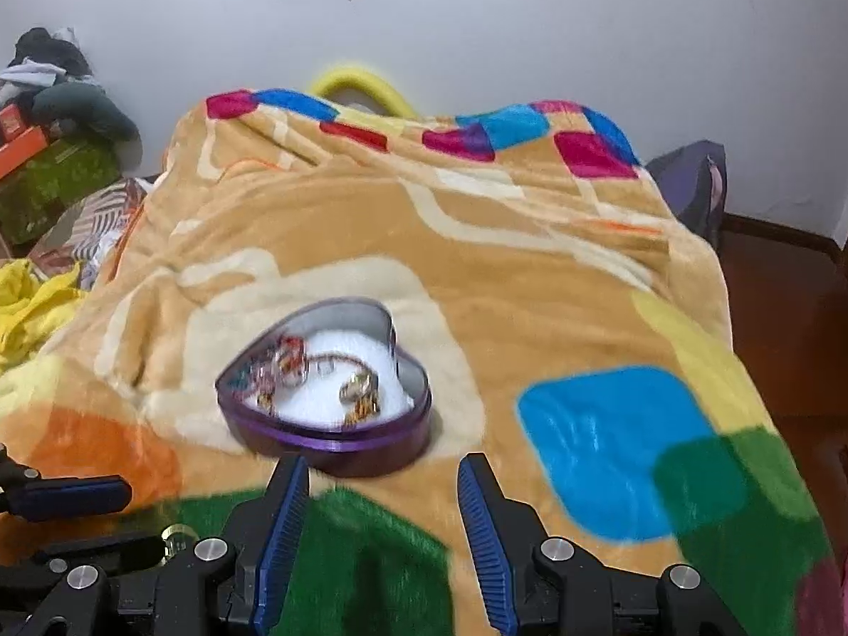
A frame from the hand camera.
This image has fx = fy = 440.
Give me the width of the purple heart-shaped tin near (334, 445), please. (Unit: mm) ~88 mm
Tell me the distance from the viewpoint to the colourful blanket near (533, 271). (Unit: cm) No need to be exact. ~28 cm
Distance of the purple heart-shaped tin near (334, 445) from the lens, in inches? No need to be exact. ~7 in
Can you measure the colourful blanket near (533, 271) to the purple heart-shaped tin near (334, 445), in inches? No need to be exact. ~7 in
